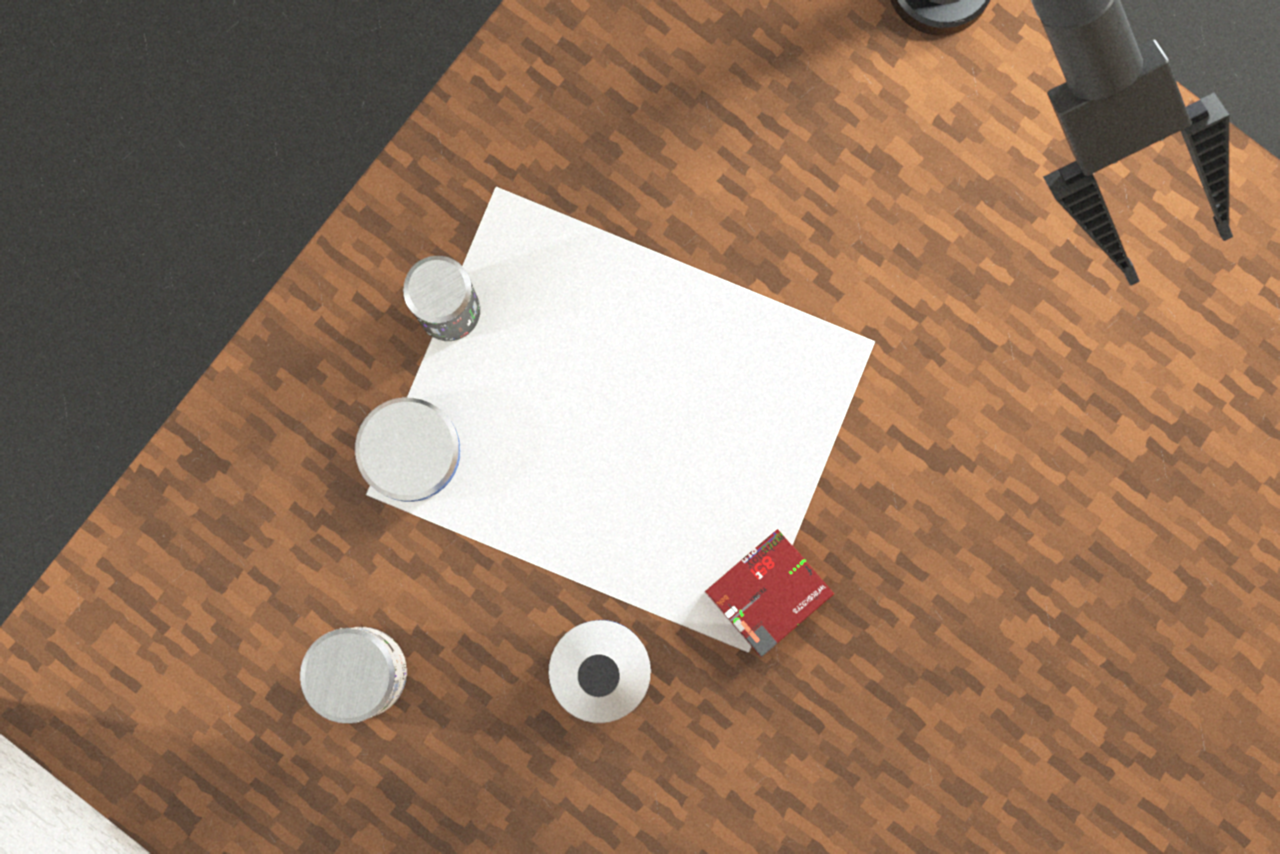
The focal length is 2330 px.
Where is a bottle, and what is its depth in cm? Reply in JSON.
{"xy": [599, 671], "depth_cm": 163.3}
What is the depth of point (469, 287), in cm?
182.5
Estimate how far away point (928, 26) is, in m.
1.95
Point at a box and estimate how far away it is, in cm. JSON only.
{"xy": [769, 592], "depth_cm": 191.2}
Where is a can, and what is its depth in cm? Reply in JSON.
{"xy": [408, 449], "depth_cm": 191.0}
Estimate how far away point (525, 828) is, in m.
1.92
